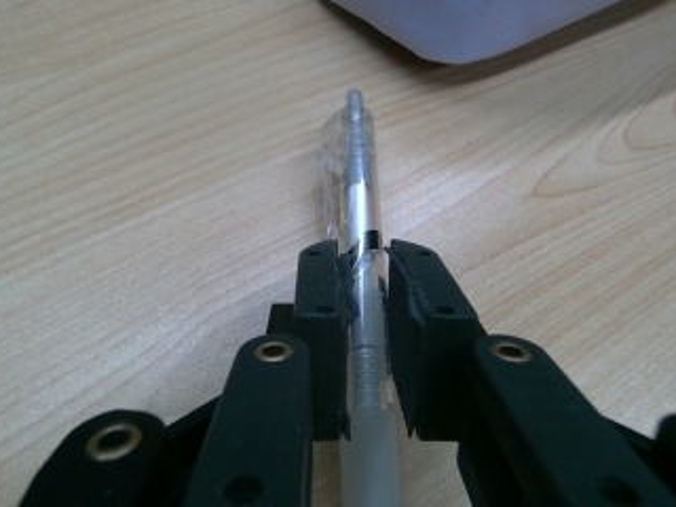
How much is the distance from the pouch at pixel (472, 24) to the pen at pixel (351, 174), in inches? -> 3.0 in
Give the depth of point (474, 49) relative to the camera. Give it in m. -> 0.159 m
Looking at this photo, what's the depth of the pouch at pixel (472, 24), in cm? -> 15.1 cm
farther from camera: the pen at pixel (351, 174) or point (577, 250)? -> point (577, 250)
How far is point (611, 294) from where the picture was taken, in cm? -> 13.4 cm
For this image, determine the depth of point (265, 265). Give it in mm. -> 130 mm
